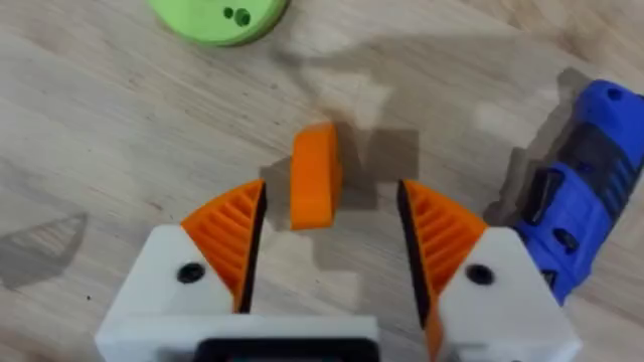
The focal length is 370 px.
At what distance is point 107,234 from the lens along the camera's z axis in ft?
0.932

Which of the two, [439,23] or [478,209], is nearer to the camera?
[439,23]

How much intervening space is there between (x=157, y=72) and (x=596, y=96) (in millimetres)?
268

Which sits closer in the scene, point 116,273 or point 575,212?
point 575,212

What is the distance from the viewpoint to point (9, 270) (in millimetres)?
302

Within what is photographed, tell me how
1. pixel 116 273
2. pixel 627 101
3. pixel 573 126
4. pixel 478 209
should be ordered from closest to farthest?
pixel 627 101, pixel 573 126, pixel 478 209, pixel 116 273

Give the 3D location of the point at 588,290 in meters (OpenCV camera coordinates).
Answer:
(0.184, 0.081, 0.258)

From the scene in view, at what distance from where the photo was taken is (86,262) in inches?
11.53

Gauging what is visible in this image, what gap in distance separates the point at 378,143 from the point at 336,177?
45 mm

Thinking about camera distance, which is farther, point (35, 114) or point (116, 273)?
point (116, 273)

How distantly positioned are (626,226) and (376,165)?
17.1 cm

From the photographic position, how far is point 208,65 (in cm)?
24.5

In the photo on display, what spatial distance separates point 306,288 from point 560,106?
0.213 metres

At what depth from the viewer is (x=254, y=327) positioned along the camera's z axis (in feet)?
0.369

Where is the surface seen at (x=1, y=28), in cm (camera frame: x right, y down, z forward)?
(-22.2, -10.1, 25.2)

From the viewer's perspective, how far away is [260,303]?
28.6cm

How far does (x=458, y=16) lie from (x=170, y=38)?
18.4 cm

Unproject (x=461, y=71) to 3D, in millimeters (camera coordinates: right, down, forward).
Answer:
(85, -65, 231)

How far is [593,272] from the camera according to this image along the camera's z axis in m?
0.255

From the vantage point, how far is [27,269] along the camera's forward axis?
0.985 ft

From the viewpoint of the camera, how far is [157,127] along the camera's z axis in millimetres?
258

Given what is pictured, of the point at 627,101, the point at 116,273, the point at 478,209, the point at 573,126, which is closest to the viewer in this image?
the point at 627,101

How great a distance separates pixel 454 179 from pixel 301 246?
11.8 centimetres
